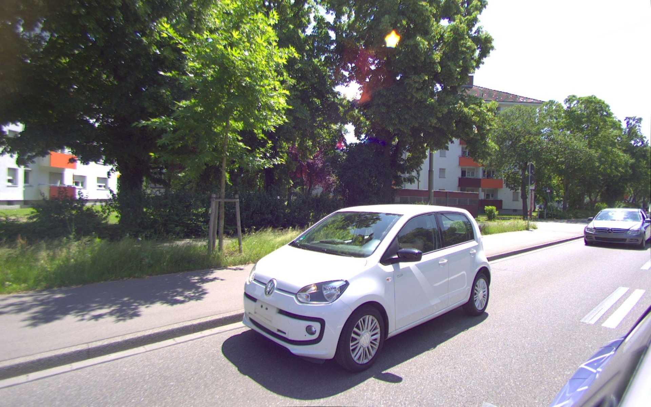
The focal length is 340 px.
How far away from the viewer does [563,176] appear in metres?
36.1

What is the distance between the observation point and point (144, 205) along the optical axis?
9.67 m

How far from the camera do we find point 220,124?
305 inches

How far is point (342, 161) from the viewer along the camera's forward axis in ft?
51.0

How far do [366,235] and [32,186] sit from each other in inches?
1238

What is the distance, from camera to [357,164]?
14965 millimetres

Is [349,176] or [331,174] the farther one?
[331,174]

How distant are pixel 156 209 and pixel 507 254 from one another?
10.3 meters

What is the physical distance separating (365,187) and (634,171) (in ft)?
136

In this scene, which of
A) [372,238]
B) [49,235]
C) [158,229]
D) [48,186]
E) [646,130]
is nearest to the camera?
[372,238]

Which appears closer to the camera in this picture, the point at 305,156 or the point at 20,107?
the point at 20,107

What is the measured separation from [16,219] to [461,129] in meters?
16.4

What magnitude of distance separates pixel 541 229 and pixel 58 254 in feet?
67.2

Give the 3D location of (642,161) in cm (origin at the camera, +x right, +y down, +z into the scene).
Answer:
(4300, -490, 4502)

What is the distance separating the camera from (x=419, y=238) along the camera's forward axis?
4227mm

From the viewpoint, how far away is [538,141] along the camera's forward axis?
28473mm

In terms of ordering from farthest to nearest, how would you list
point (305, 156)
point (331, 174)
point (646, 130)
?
point (646, 130), point (305, 156), point (331, 174)

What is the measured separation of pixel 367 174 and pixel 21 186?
26.7 metres

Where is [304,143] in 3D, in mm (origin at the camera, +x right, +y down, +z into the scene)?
(-1117, -3651, 22883)

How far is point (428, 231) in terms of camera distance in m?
4.24

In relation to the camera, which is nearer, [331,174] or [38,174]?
[331,174]

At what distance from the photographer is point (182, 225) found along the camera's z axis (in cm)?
1053

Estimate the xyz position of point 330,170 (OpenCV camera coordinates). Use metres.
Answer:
(0.44, -1.35, 15.91)
